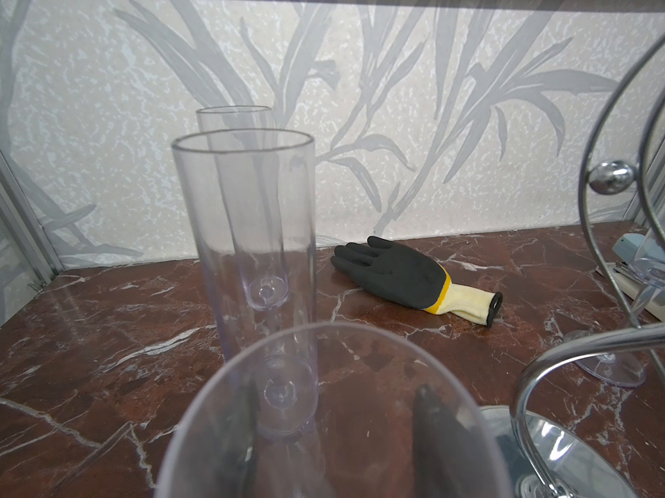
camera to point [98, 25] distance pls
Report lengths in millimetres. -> About 367mm.
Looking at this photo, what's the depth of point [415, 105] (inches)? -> It's roughly 18.7in from the lens.
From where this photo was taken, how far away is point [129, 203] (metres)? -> Estimated at 0.477m.
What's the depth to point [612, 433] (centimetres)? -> It's about 24.8cm away.
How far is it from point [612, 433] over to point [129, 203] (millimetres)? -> About 677mm.
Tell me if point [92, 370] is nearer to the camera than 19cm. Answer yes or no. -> No
